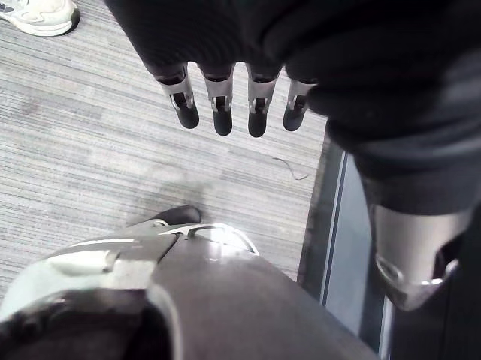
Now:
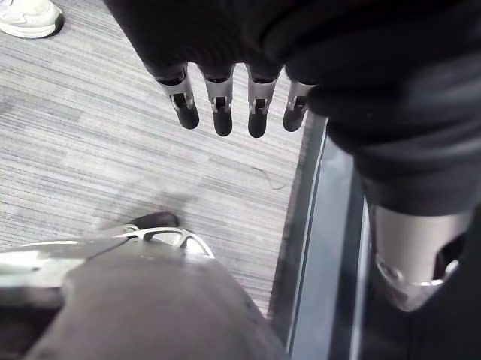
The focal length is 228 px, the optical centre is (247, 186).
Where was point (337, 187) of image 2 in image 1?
hidden
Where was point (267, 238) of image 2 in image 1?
[291, 229]
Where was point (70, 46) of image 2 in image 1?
[87, 41]
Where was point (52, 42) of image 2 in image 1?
[69, 39]
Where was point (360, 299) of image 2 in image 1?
hidden
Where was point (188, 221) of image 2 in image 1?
[210, 214]
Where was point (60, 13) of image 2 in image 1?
[75, 7]
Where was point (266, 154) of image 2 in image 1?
[288, 143]
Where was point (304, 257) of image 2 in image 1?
[330, 250]
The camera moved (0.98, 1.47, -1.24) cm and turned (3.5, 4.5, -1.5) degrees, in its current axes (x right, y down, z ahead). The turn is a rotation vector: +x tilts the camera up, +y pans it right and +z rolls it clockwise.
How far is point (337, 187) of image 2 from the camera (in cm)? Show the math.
Same point in image 1: hidden, so can't triangulate
Depth by eye ~ 56.8 cm
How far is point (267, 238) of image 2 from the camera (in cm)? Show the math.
Same point in image 1: (291, 229)
Lens distortion: small
Without the rotation = (291, 229) rotated by (-3.5, -4.5, 1.5) degrees = (272, 244)
Parallax in y = 244 - 238 = 6 px, too small to triangulate
Depth by eye ~ 62.1 cm
